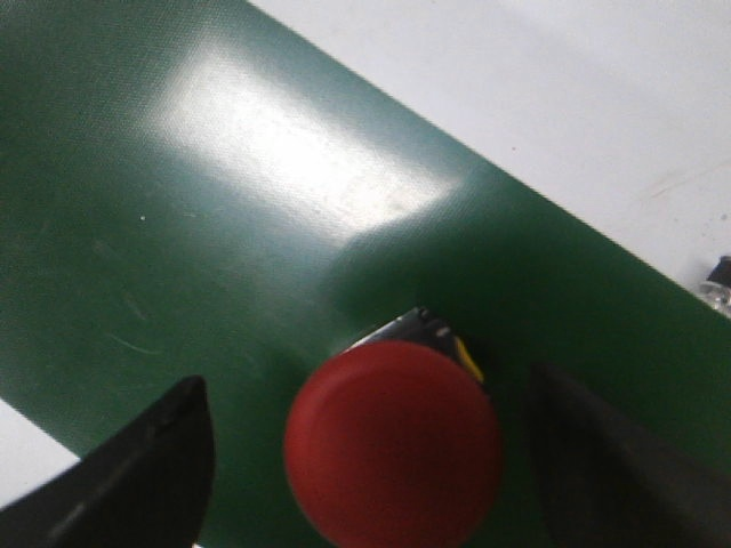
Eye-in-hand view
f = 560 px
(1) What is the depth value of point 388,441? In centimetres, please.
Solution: approximately 10.2 cm
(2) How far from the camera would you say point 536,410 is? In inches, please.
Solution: approximately 4.4 in
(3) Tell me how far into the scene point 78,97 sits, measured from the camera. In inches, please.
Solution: approximately 7.1 in
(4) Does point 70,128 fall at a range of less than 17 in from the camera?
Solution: yes
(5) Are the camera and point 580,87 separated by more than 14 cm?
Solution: yes
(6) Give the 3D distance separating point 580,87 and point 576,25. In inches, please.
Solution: approximately 1.0 in
